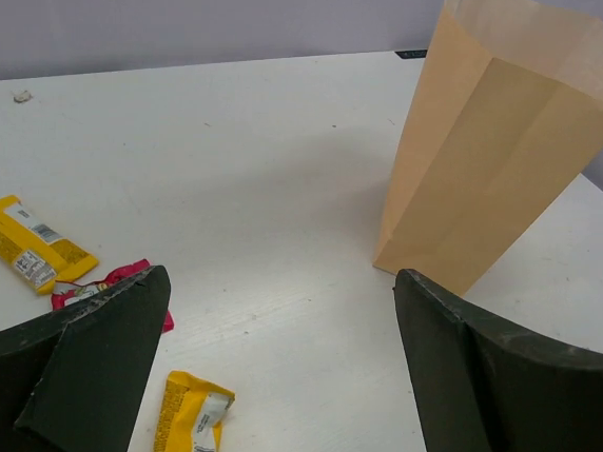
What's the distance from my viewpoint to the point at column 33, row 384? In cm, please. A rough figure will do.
7 cm
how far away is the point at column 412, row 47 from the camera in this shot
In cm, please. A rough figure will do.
94 cm
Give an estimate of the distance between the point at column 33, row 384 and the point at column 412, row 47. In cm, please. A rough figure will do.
102 cm
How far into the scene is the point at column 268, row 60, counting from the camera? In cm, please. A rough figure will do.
79 cm
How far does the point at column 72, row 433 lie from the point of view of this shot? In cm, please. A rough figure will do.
9 cm
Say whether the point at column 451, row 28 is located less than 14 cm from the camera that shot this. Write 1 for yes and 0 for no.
0
